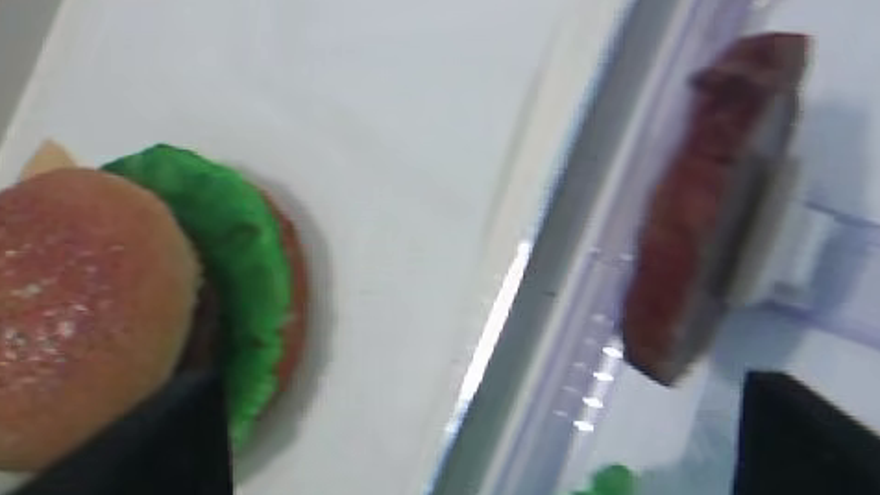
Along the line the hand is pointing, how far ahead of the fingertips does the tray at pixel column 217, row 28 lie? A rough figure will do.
Approx. 25 cm.
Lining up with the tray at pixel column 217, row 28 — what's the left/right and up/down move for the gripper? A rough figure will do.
10 cm left and 2 cm up to line up with the tray at pixel column 217, row 28.
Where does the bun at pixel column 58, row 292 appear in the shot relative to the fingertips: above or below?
In the shot, the bun at pixel column 58, row 292 is above the fingertips.
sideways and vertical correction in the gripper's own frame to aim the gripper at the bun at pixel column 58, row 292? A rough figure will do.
In the gripper's frame, pointing the fingers straight at the bun at pixel column 58, row 292 calls for a shift of 12 cm left and 4 cm down.
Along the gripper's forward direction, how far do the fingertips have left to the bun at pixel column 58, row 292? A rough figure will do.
Around 13 cm to go.
